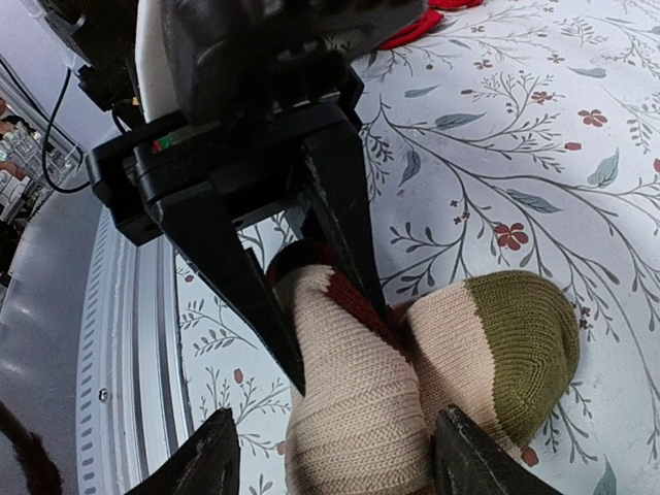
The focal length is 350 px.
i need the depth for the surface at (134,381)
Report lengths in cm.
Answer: Its depth is about 19.5 centimetres.
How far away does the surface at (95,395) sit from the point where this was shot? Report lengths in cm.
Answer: It's 20.3 centimetres away.
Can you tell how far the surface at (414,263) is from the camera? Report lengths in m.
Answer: It's roughly 0.158 metres from the lens.
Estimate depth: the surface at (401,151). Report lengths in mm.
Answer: The surface at (401,151) sits about 200 millimetres away.
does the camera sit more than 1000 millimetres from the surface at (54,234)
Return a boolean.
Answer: false
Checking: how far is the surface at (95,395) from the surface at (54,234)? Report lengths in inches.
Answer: Around 15.5 inches, point to point.
